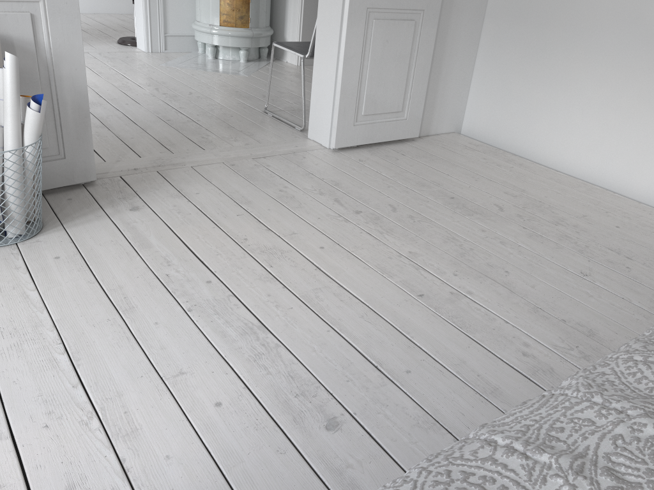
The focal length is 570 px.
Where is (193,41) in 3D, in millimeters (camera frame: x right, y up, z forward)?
(-1325, 2004, 5634)

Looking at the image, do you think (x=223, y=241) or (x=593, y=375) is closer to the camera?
(x=593, y=375)

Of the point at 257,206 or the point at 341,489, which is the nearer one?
the point at 341,489

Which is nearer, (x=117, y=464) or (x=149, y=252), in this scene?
(x=117, y=464)

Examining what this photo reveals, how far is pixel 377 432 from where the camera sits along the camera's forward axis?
136 centimetres

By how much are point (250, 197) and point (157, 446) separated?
1.44 m

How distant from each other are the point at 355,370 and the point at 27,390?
83 cm

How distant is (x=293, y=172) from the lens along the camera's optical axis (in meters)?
2.89

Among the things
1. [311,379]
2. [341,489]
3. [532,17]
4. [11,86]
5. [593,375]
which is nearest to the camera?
[593,375]

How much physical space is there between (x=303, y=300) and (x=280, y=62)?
4.22 meters

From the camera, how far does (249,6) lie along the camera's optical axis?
203 inches

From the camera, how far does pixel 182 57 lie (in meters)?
5.32

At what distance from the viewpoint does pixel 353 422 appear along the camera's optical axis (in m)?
1.39

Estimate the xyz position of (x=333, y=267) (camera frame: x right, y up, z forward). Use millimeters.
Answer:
(22, -87, 2059)

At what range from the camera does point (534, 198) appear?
113 inches

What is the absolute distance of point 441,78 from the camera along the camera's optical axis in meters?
3.58

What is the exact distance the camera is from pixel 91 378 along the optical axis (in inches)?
56.5

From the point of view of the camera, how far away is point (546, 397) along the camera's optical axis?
2.24 ft

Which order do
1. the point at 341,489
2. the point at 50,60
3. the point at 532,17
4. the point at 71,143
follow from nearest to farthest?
the point at 341,489 < the point at 50,60 < the point at 71,143 < the point at 532,17

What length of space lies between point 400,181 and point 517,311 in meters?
1.18

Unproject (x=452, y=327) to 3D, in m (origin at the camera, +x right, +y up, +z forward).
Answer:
(0.40, -0.27, 1.78)

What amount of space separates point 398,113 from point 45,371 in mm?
2528

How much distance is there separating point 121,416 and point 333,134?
2193mm
